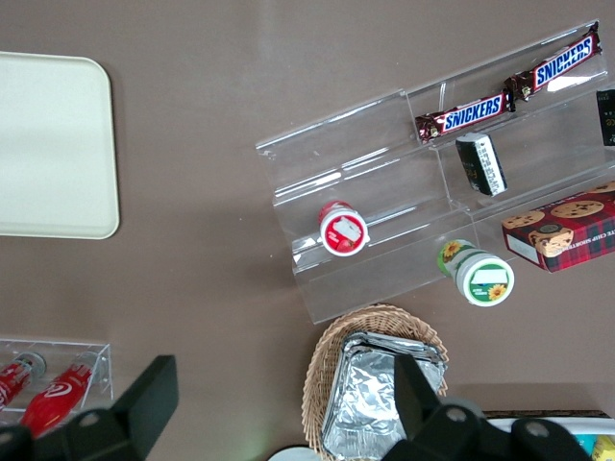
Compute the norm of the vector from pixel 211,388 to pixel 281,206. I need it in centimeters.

33.7

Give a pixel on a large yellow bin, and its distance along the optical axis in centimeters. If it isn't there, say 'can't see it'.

can't see it

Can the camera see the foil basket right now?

Yes.

